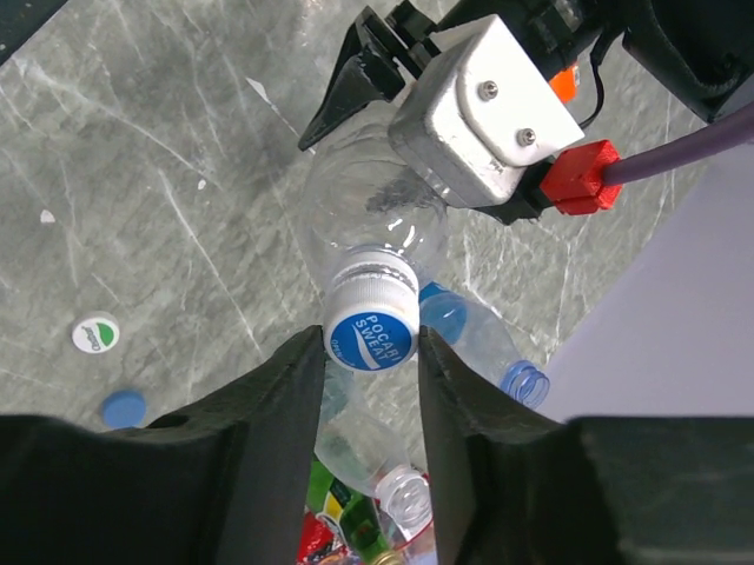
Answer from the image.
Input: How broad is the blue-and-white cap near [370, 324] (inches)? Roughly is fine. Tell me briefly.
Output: Measured across, the blue-and-white cap near [370, 324] comes to 1 inch.
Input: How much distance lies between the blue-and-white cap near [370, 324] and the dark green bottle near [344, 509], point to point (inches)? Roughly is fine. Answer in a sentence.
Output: A straight line from the blue-and-white cap near [370, 324] to the dark green bottle near [344, 509] would be 14 inches long.
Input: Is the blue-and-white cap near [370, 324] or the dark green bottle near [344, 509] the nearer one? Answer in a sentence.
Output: Between the dark green bottle near [344, 509] and the blue-and-white cap near [370, 324], the nearer to the camera turns out to be the blue-and-white cap.
